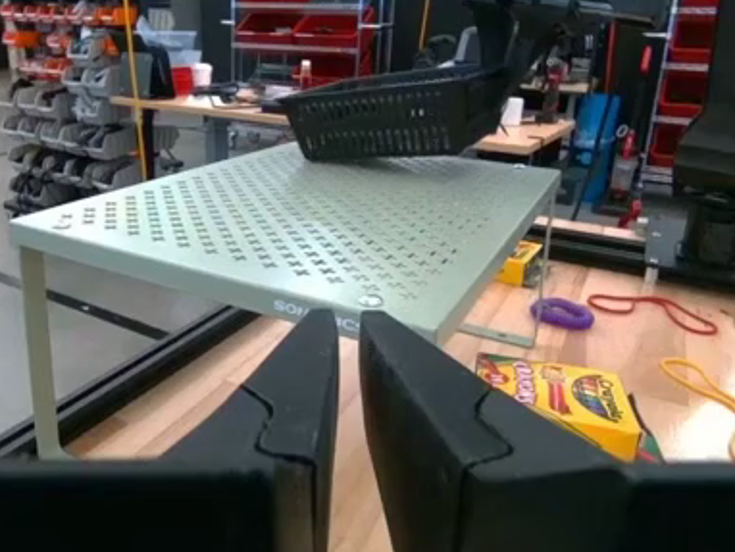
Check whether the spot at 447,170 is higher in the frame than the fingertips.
Yes
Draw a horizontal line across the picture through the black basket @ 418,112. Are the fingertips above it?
No
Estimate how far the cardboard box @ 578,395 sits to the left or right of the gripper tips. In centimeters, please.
Right 17.7 centimeters
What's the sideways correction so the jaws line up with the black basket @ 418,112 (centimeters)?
Right 7.6 centimeters
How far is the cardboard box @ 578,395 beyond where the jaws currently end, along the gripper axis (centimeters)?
25.4 centimeters
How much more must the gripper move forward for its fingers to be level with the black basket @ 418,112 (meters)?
0.344 meters
